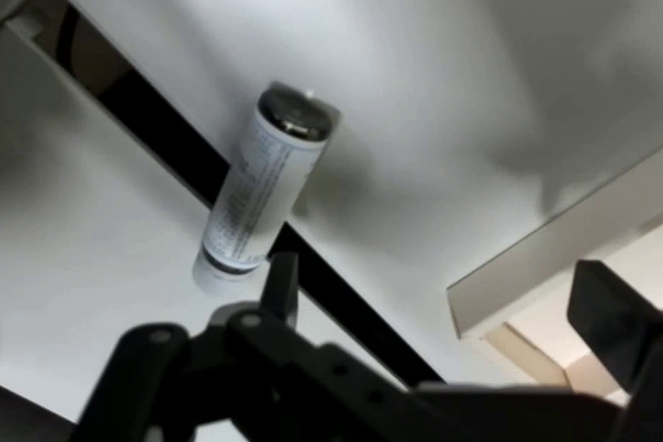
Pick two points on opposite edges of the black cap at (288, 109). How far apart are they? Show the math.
Real span ≈ 2.4 cm
Endpoints: (262, 94), (329, 133)
Apparent span = √((329 − 262)² + (133 − 94)²) = 78 px
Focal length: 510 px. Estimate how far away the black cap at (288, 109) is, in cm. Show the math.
Depth = focal length × real span / apparent span = 510 × 2.4 / 78 = 15.7 cm
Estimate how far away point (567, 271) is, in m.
0.181
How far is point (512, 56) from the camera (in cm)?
15.9
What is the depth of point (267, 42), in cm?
15.3
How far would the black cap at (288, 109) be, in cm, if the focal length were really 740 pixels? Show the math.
Depth = focal length × real span / apparent span = 740 × 2.4 / 78 = 22.8 cm
